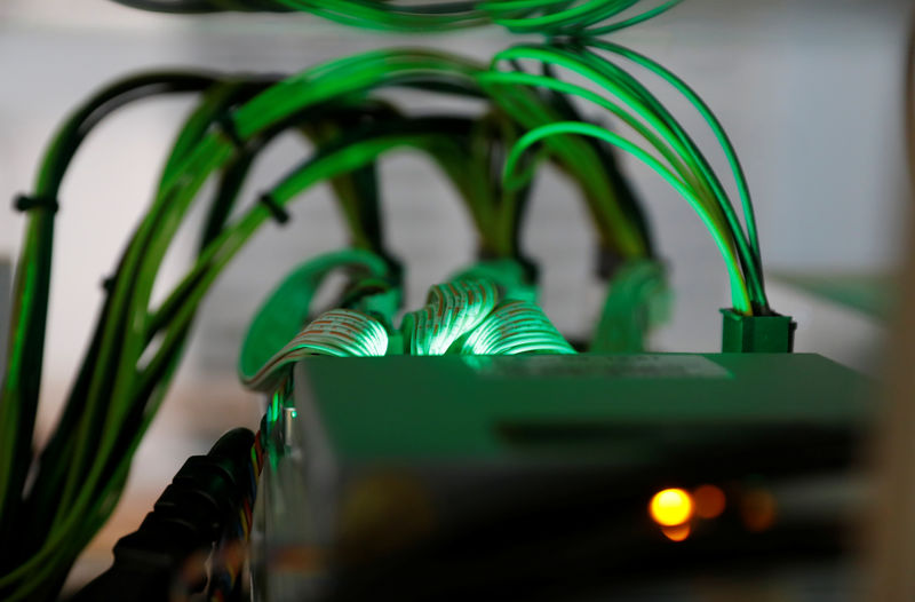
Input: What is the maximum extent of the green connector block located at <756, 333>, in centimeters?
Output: 2.0 centimetres
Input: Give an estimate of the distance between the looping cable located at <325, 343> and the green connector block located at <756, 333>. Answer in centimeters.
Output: 12.1 centimetres
